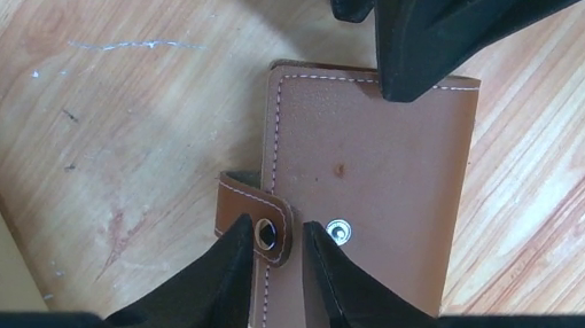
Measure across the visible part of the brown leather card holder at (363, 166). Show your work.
True size ~ 8.2 cm
Opposite edges: (218, 206), (451, 239)
Apparent size = sqrt((451 - 218)**2 + (239 - 206)**2) = 235 px
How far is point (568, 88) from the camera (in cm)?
18.9
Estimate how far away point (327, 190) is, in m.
0.157
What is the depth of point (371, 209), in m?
0.162
